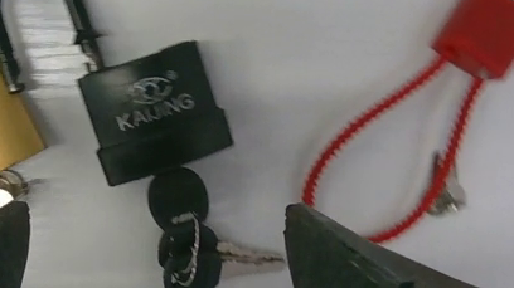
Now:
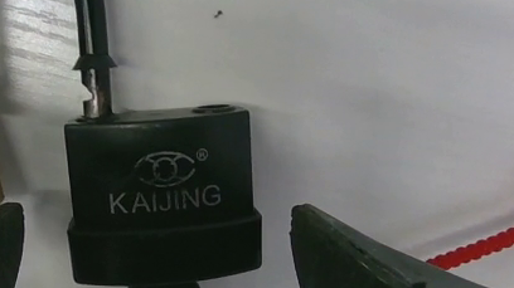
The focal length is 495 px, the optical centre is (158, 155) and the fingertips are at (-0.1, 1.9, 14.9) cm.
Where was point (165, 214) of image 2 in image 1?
[158, 121]
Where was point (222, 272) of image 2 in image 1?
[206, 152]
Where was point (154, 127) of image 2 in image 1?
[136, 65]
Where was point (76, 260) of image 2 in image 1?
[107, 171]
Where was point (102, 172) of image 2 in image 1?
[109, 104]
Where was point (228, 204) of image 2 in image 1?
[199, 105]
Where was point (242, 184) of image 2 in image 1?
[205, 90]
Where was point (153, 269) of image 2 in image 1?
[159, 161]
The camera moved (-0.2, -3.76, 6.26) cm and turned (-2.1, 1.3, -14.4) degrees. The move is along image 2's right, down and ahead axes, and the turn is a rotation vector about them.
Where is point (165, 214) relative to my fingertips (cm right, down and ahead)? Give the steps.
In image 1: (158, 121)
Lens distortion: small
With the camera's turn undone = (158, 121) rotated by (2.1, -1.3, 14.4) degrees = (158, 103)
Shift in y = 103 − 214 = -111 px
Pixels from centre = 103 − 155 = -52 px
Depth = (focal length × move down − pixels from centre × move ahead) ÷ shift = (495 × (-3.76) − (-52) × 6.26) ÷ (-111) = (-1861.2 − (-325.52)) ÷ (-111) = -1535.68 ÷ (-111) = 13.8 cm
Right of the camera = (x − centre x) × depth ÷ focal length = (165 − 158) × 13.8 ÷ 495 = 0.2 cm
Down from the camera = (y − centre y) × depth ÷ focal length = (214 − 155) × 13.8 ÷ 495 = 1.6 cm
Offset = (right, down, depth) − fingertips = (0.2, 1.6, 13.8) − (-0.1, 1.9, 14.9) = (0.3, -0.3, -1.1) cm
Between the fingers? yes
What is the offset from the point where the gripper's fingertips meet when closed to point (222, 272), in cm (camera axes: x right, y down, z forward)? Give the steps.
In image 1: (206, 152)
Lens distortion: small
With the camera's turn undone = (206, 152) rotated by (2.1, -1.3, 14.4) degrees = (196, 145)
Shift in y = 145 − 272 = -127 px
Pixels from centre = 145 − 155 = -10 px
Depth = (focal length × move down − pixels from centre × move ahead) ÷ shift = (495 × (-3.76) − (-10) × 6.26) ÷ (-127) = (-1861.2 − (-62.6)) ÷ (-127) = -1798.6 ÷ (-127) = 14.2 cm
Right of the camera = (x − centre x) × depth ÷ focal length = (222 − 158) × 14.2 ÷ 495 = 1.8 cm
Down from the camera = (y − centre y) × depth ÷ focal length = (272 − 155) × 14.2 ÷ 495 = 3.4 cm
Offset = (right, down, depth) − fingertips = (1.8, 3.4, 14.2) − (-0.1, 1.9, 14.9) = (1.9, 1.5, -0.7) cm
Between the fingers? yes
